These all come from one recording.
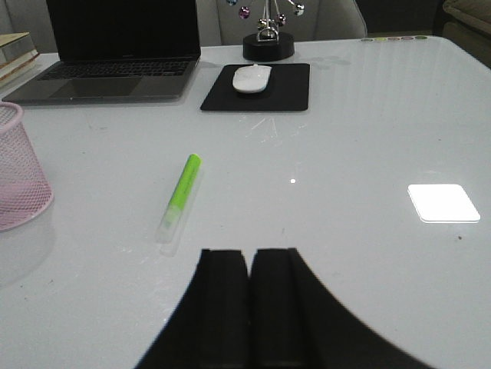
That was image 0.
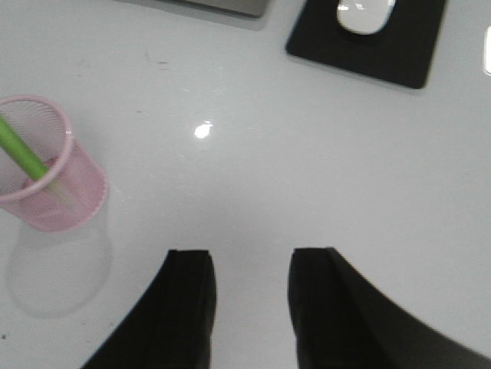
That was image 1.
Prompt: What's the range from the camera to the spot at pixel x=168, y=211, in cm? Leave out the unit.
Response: 36.3

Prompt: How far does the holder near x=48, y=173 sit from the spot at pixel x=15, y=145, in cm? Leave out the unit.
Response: 3.0

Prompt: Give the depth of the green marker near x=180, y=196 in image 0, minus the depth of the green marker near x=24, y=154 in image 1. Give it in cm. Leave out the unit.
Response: 10.2

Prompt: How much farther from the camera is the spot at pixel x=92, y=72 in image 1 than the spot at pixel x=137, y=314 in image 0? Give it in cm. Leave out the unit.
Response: 14.6

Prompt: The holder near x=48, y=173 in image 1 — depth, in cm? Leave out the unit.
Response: 27.3

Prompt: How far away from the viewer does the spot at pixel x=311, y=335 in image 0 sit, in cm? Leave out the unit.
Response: 7.6

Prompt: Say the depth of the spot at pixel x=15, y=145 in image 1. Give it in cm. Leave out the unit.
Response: 27.1

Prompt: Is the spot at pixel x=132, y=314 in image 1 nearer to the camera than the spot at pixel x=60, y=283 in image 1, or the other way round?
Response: spot at pixel x=132, y=314 in image 1

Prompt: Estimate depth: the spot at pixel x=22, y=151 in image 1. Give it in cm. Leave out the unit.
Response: 27.6

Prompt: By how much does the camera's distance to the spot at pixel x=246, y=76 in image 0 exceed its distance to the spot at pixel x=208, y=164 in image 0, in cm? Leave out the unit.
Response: 16.5

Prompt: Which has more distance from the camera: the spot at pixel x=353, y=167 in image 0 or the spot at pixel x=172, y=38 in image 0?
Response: spot at pixel x=172, y=38 in image 0

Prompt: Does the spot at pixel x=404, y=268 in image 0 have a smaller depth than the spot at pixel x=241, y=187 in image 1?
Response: yes

